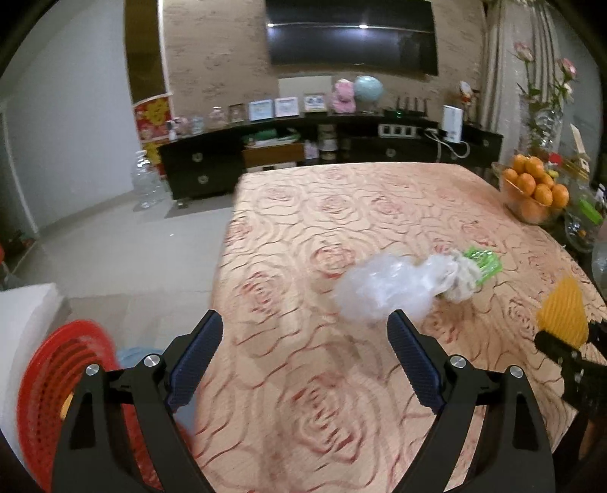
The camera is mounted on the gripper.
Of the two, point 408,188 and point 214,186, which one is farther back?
point 214,186

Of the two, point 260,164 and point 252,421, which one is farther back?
point 260,164

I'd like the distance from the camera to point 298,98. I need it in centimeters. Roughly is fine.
~113 cm

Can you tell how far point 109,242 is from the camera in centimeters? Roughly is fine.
~117 cm

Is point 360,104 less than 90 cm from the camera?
no

